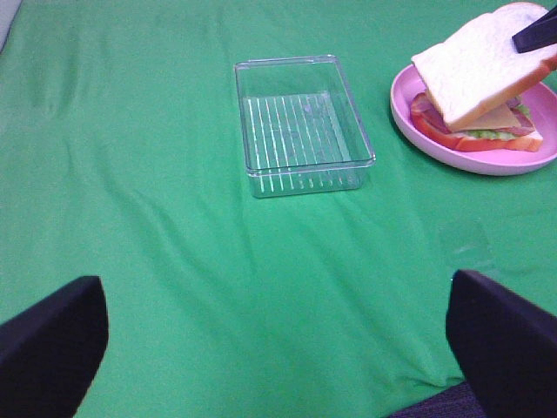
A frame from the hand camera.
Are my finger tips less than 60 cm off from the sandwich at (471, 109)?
yes
